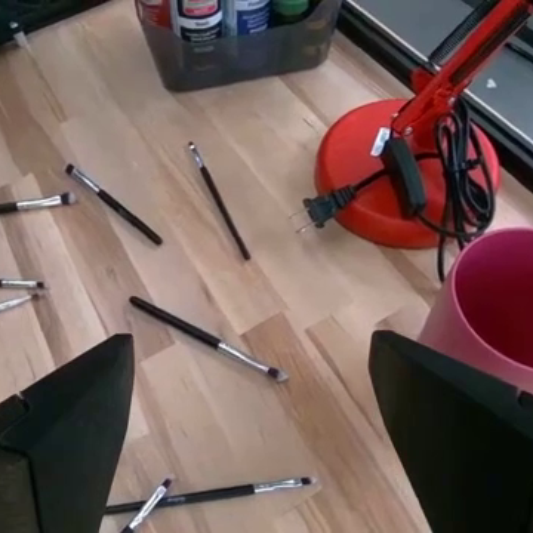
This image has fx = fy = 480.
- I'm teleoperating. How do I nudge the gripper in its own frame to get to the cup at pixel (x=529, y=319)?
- right 6.6 in, down 2.6 in, forward 5.8 in
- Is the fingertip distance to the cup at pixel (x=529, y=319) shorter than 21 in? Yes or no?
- yes
